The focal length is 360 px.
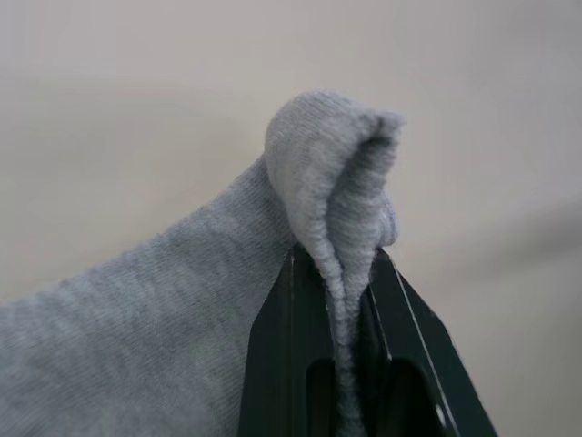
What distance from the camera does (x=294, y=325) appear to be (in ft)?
0.198

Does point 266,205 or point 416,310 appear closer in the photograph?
point 416,310

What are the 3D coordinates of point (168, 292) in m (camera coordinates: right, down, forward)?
(-0.030, 0.018, 0.088)

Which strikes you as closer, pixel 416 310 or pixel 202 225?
pixel 416 310

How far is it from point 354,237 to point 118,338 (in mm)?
60

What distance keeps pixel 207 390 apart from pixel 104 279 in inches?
1.45

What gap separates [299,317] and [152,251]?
4.7 centimetres

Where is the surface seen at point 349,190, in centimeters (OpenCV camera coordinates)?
(1.1, -0.5, 6.6)

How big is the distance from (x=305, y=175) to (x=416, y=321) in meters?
0.033

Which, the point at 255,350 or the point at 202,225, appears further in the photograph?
the point at 202,225

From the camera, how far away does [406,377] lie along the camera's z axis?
5.8 cm

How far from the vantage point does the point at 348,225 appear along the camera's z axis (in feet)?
0.220

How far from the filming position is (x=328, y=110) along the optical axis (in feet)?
0.216

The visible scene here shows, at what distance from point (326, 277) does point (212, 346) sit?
3.8cm

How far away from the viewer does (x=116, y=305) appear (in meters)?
0.085

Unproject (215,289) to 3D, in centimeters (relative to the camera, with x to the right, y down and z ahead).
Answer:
(-1.9, 1.8, 9.0)

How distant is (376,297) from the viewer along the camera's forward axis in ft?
0.211

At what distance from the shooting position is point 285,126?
0.254 feet

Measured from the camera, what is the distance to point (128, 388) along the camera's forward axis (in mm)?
84

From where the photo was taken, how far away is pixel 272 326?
62 millimetres
